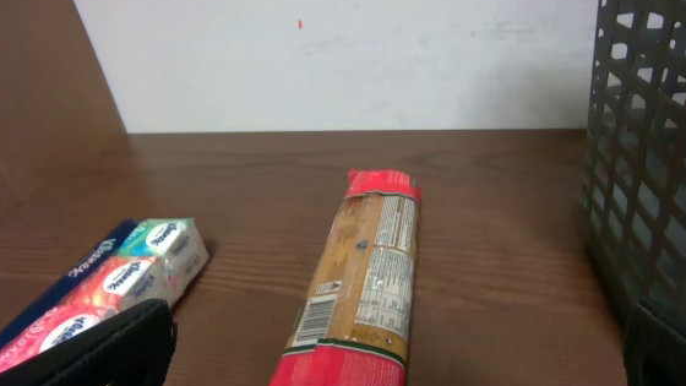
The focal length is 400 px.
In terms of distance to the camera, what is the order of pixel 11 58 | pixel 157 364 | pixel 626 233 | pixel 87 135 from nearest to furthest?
pixel 157 364 < pixel 626 233 < pixel 11 58 < pixel 87 135

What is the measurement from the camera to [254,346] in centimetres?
31.6

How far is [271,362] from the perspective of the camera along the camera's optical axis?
11.92 inches

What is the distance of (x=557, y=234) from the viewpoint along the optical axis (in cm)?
38.1

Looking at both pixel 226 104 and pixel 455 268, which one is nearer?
pixel 455 268

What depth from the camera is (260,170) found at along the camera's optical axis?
0.559 meters

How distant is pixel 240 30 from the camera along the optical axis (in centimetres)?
58.6

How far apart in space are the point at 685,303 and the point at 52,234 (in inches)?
23.24

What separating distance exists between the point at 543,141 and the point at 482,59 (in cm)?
14.4

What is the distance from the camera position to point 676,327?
0.065 metres

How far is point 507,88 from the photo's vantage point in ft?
1.816

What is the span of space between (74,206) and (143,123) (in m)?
0.231

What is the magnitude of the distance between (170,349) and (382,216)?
0.310 meters

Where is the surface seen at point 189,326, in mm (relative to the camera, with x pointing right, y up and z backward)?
(-33, -29, -89)

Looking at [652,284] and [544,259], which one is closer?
[652,284]

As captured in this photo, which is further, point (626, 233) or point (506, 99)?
point (506, 99)

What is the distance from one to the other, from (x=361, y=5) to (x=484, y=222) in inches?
13.13

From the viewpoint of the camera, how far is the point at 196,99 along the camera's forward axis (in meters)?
0.667

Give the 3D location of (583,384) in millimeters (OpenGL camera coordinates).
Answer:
(51, -40, -81)

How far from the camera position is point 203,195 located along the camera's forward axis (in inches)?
20.49

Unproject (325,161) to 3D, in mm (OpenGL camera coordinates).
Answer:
(-24, 45, -563)

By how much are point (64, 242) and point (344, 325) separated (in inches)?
14.55

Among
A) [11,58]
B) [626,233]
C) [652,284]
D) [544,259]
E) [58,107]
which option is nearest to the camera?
[652,284]
